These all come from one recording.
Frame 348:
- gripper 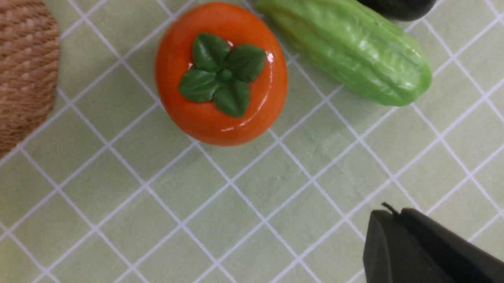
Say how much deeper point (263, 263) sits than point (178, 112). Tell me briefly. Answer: Around 0.061 metres, I think.
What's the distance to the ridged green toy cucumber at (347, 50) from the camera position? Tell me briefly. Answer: About 0.228 metres from the camera.
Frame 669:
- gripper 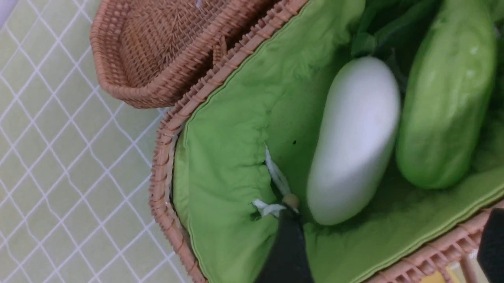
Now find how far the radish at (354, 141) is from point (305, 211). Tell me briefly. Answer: Around 0.072 metres, point to point.
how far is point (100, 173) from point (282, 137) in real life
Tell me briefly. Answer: Somewhere around 0.240 metres.
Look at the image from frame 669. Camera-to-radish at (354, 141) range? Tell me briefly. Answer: Maybe 0.240 metres.
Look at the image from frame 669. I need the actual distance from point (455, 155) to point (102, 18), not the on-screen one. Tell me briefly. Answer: Close to 0.348 metres.
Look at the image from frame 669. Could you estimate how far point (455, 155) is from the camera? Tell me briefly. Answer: Depth: 0.209 metres.
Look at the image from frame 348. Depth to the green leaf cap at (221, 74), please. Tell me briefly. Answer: Approximately 0.205 metres.
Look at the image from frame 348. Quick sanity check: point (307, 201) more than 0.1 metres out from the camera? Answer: yes
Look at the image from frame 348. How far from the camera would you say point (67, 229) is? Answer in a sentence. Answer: Its depth is about 0.260 metres.
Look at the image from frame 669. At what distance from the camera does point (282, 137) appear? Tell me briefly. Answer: Around 0.291 metres.
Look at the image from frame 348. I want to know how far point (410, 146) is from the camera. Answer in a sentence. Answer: Its depth is about 0.275 metres.
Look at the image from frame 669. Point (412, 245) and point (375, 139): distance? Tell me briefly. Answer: About 0.075 metres.
